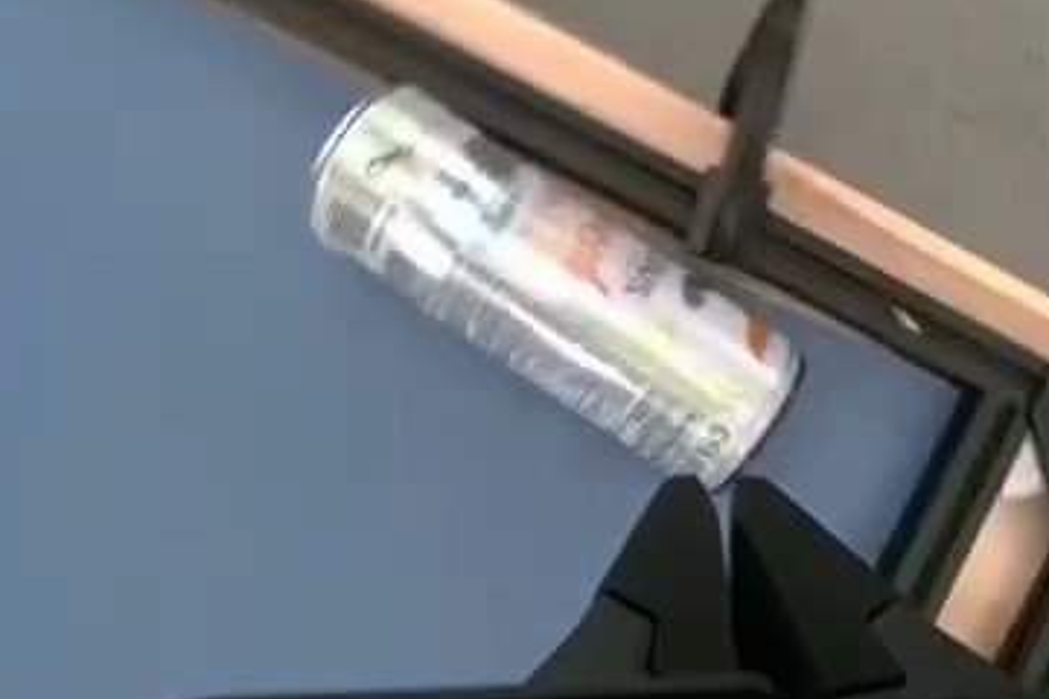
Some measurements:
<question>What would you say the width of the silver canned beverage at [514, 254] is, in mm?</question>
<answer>Around 55 mm, I'd say.</answer>
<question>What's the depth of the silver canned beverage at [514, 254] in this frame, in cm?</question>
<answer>Maybe 26.1 cm.</answer>
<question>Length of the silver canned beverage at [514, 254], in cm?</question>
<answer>I make the silver canned beverage at [514, 254] about 14.9 cm.</answer>
